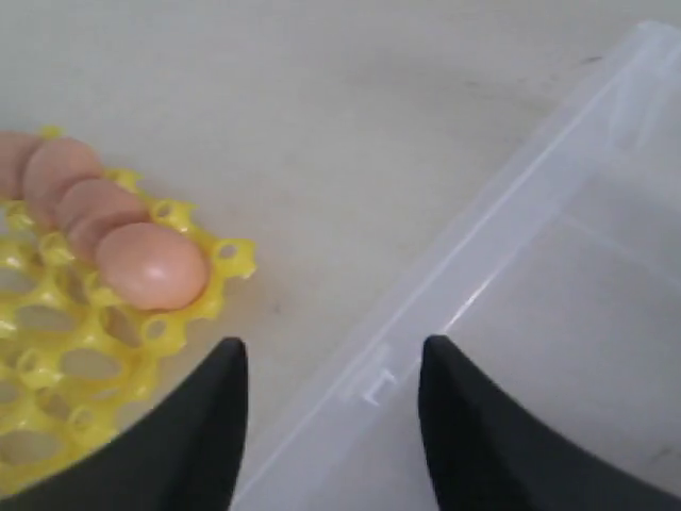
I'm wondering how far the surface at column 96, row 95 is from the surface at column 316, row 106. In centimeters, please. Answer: 21.1 cm.
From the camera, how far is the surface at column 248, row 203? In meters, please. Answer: 0.330 m.
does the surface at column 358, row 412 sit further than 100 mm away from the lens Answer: Yes.
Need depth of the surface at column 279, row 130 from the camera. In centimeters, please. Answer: 35.2 cm.
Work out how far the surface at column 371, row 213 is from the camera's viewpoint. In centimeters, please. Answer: 29.7 cm.
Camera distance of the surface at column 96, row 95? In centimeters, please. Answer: 44.2 cm.
